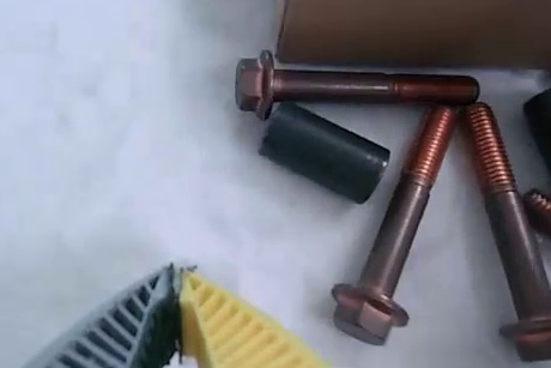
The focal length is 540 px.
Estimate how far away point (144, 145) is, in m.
0.171
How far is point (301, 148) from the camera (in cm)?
15.4
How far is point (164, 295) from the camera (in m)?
0.121
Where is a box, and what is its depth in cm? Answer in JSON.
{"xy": [423, 7], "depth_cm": 14.8}
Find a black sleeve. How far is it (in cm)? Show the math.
Location: (324, 152)
Opposite edges: (268, 125), (379, 180)
Apparent span = √((379 − 268)² + (180 − 125)²) = 124 px
True span ≈ 3.5 cm
Depth = focal length × true span ÷ apparent span = 540 × 3.5 ÷ 124 = 15.2 cm
